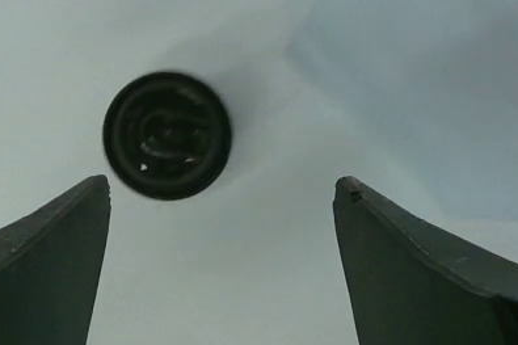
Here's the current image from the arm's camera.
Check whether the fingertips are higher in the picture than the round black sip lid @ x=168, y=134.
no

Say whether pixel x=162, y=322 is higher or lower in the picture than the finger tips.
lower

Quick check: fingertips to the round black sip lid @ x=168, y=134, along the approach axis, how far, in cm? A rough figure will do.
~14cm

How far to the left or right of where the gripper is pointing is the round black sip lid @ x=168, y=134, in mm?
left by 38mm

